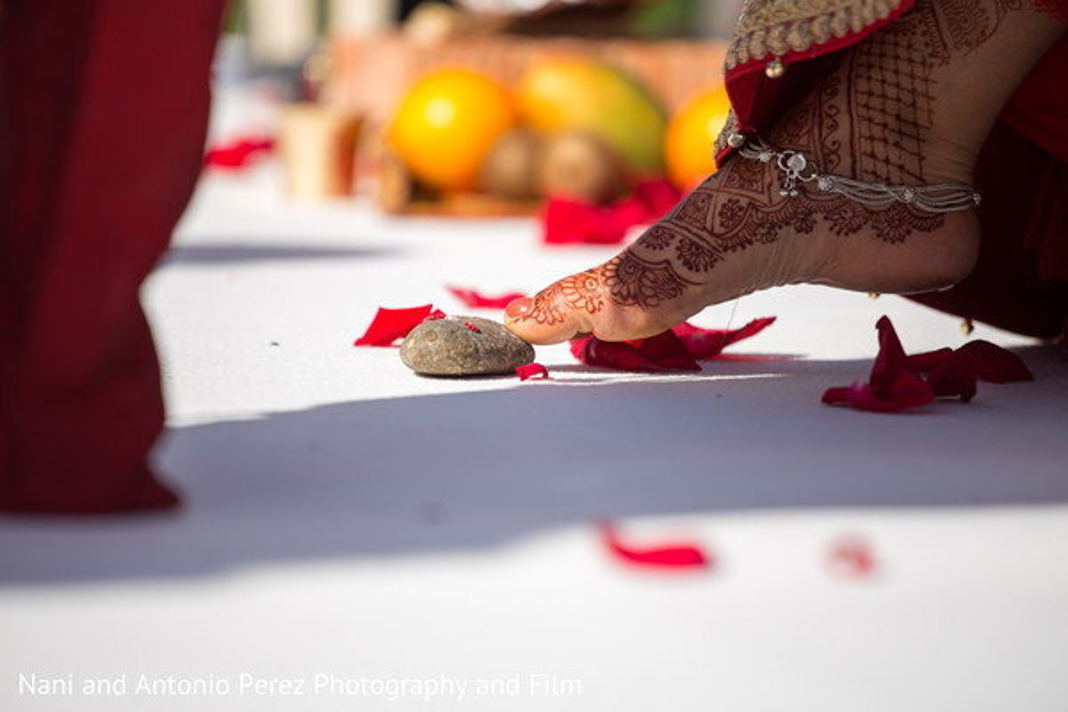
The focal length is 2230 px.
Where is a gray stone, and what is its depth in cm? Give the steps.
Location: (463, 347)
Opposite edges: (401, 346), (533, 349)
Apparent size = √((533 - 401)² + (349 - 346)²) = 132 px
Real size ≈ 5.1 cm
Distance from the camera = focal length × real size / apparent size = 2230 × 5.1 / 132 = 86.2 cm
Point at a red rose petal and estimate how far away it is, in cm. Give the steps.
Location: (636, 353)
Opposite edges: (572, 351), (700, 365)
Apparent size = √((700 - 572)² + (365 - 351)²) = 129 px
Real size ≈ 5.2 cm
Distance from the camera = focal length × real size / apparent size = 2230 × 5.2 / 129 = 89.9 cm
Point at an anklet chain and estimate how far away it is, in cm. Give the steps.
Location: (858, 187)
Opposite edges: (739, 153), (976, 207)
Apparent size = √((976 - 739)² + (207 - 153)²) = 243 px
Real size ≈ 9.4 cm
Distance from the camera = focal length × real size / apparent size = 2230 × 9.4 / 243 = 86.3 cm
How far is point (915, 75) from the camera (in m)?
0.864
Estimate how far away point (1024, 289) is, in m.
0.953
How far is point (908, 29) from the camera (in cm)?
86.4
